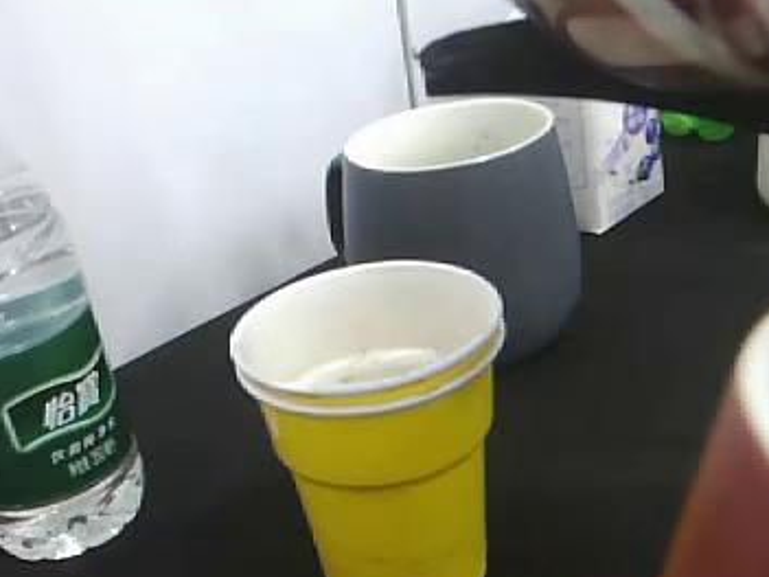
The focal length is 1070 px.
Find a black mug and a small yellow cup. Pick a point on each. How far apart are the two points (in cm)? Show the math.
Black mug: at (465, 194), depth ~ 39.3 cm
Small yellow cup: at (386, 437), depth ~ 26.9 cm
Difference across the image ~ 9.7 cm
Depth difference = 39.3 - 26.9 = 12.4 cm
Straight-line distance = sqrt(difference across the image**2 + depth difference**2) = sqrt(9.7**2 + 12.4**2) = 15.7 cm
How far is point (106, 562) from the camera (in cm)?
36.1
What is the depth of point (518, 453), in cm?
37.2
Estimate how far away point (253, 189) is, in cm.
51.8
